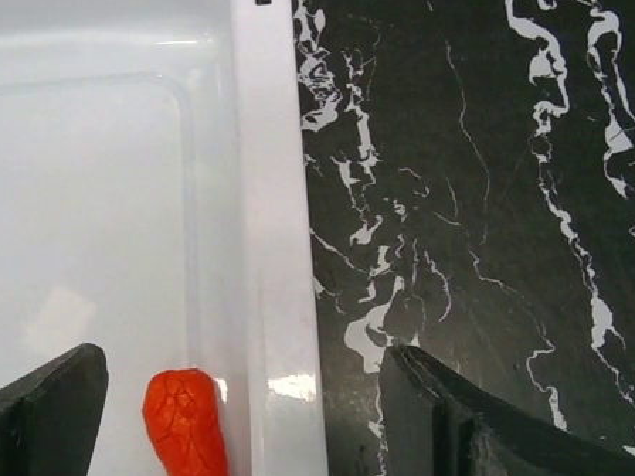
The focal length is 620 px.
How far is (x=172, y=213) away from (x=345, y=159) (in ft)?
0.347

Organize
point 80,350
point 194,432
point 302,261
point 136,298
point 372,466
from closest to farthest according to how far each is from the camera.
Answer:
point 80,350, point 302,261, point 194,432, point 372,466, point 136,298

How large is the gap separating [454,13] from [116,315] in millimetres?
274

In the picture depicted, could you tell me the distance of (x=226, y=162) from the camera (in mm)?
365

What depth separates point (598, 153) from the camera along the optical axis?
1.210 feet

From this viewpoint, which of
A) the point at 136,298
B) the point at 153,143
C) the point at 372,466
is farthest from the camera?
the point at 153,143

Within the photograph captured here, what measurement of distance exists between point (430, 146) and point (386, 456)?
7.01 inches

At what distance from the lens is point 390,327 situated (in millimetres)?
337

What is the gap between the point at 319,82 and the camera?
1.253ft

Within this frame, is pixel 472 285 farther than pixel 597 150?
No

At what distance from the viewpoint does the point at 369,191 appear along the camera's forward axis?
0.361m

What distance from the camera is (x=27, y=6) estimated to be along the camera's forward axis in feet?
1.186

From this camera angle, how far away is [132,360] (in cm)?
33.0

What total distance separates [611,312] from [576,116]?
11.7cm

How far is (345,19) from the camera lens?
39.6 centimetres

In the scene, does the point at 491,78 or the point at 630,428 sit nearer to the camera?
the point at 630,428

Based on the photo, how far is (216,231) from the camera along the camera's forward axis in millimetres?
353

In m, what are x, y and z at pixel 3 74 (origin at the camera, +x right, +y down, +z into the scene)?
(-0.197, -0.103, 0.379)

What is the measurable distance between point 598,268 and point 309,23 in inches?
8.85

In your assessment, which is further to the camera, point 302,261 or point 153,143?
point 153,143

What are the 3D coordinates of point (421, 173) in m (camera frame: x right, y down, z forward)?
(0.059, -0.037, 0.364)

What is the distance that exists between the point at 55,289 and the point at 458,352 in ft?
0.750

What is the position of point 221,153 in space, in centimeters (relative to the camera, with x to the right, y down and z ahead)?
(-5.8, -5.0, 36.7)
